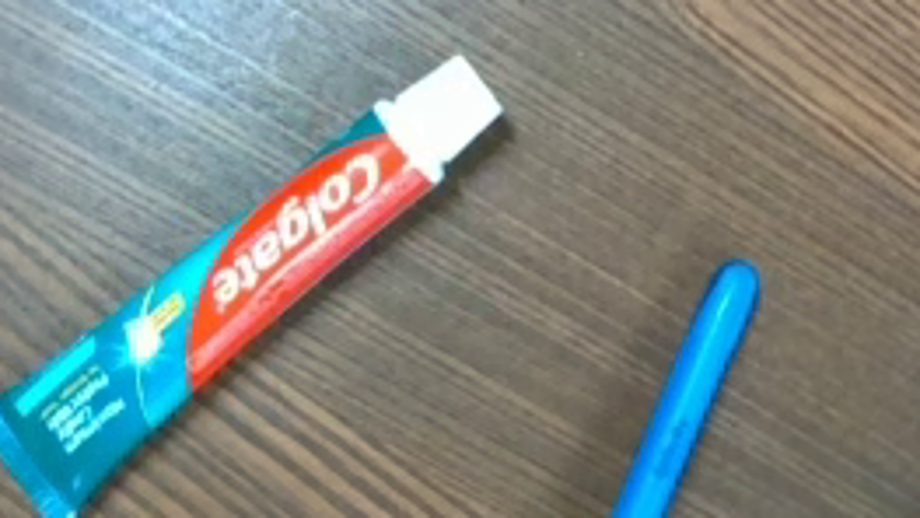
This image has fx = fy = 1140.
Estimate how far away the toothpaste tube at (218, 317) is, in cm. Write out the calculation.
Actual size: about 14.1 cm
Edges: (14, 473), (496, 106)
Size in pixels = sqrt((496 - 14)^2 + (473 - 106)^2) = 606 px
Distance = focal length * actual size / size in pixels = 1140 * 14.1 / 606 = 26.5 cm
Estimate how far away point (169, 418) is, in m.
0.273
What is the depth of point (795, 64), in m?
0.261
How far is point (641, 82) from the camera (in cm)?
26.2
